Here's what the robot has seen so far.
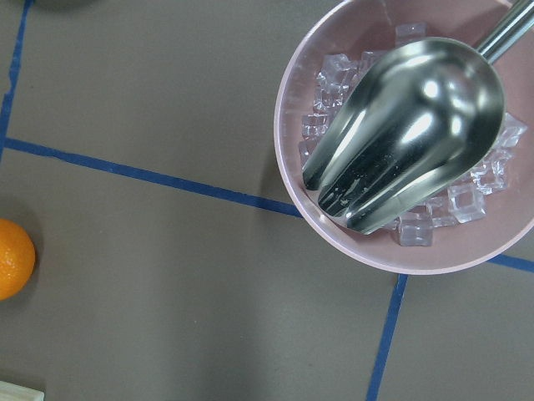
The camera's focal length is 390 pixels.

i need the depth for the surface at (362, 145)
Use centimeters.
Roughly 28.1 cm from the viewpoint.
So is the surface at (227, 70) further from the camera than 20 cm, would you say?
Yes
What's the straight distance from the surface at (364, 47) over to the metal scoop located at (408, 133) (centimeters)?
8.8 cm
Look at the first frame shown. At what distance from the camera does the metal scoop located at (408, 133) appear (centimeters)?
27.5 cm from the camera.
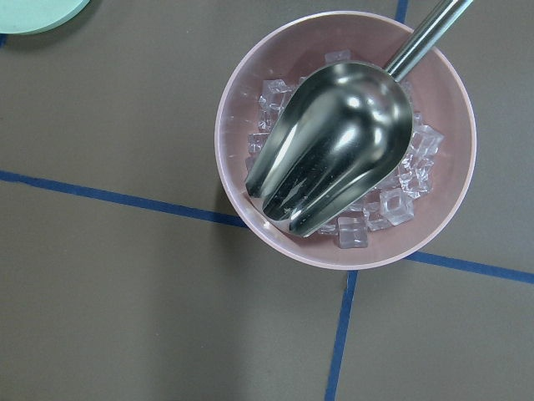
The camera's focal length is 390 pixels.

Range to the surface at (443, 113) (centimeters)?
Its depth is about 32.6 cm.
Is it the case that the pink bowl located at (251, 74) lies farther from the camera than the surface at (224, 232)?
No
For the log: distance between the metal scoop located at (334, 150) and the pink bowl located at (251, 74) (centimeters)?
They're about 9.3 cm apart.
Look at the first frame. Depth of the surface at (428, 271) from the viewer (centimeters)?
I'd estimate 26.6 cm.
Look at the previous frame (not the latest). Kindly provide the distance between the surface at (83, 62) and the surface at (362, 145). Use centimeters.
~27.2 cm
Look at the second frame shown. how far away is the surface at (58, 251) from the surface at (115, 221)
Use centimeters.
I get 6.6 cm.
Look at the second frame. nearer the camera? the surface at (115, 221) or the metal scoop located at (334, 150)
Should be the metal scoop located at (334, 150).
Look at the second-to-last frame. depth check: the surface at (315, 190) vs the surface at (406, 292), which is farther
The surface at (406, 292), by depth.
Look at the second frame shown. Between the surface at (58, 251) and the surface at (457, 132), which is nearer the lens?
It looks like the surface at (457, 132) is nearer.
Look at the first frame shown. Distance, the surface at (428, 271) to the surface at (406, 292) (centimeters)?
Roughly 10.4 cm in a straight line.
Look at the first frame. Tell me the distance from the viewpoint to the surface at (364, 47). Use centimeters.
Roughly 31.3 cm from the viewpoint.
